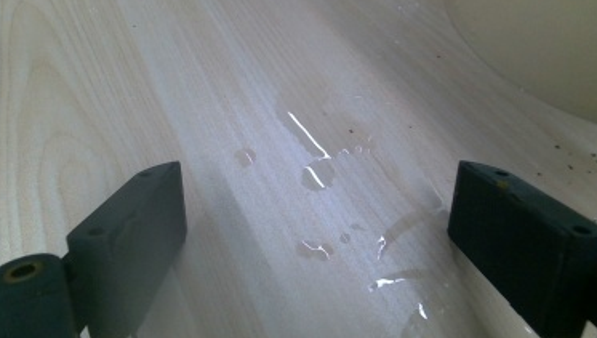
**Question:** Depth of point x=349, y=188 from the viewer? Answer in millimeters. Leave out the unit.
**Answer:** 111

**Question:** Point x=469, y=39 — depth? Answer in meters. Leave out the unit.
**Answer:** 0.141

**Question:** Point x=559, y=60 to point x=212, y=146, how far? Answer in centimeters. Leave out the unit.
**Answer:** 12.1

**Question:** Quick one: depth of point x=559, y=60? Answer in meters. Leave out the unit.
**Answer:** 0.118

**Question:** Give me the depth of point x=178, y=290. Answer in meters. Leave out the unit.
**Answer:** 0.095

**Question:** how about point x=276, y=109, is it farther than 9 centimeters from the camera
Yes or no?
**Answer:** Yes

